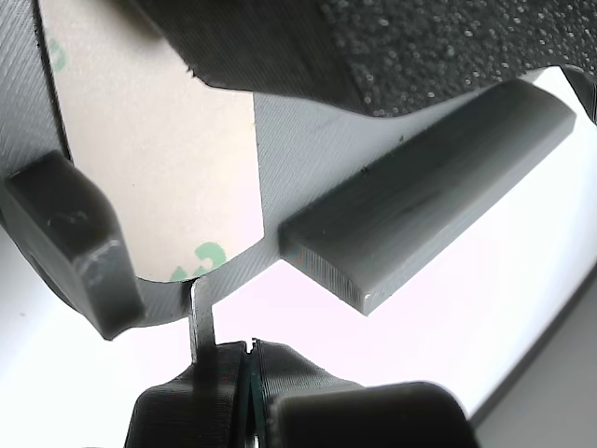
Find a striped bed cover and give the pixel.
This photo doesn't show any striped bed cover.
Tell me the distance from the viewpoint to the surface at column 64, row 396.
The surface at column 64, row 396 appears at a camera distance of 17.4 centimeters.
Give a pixel on a raised grey bar, and its distance along the optical axis in centimetres.
column 429, row 195, 12.6 centimeters
